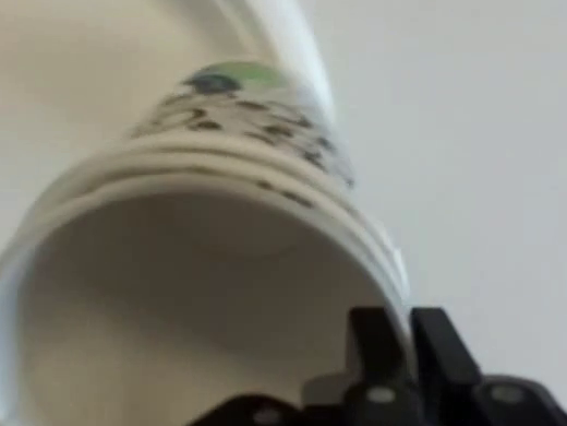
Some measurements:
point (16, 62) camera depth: 0.26 meters.
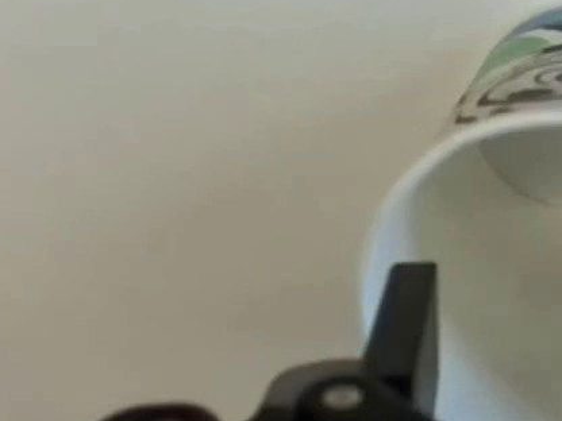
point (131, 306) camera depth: 0.34 meters.
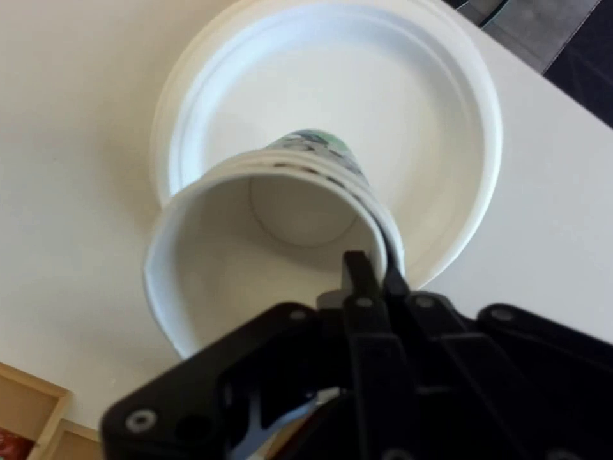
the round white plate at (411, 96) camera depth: 0.31 meters.
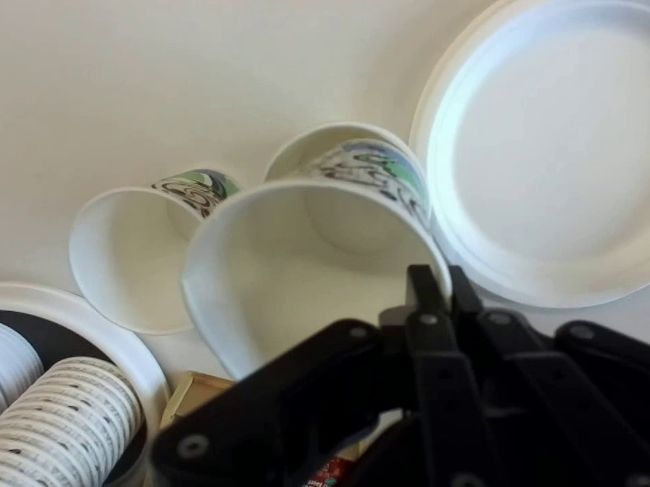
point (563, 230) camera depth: 0.36 meters.
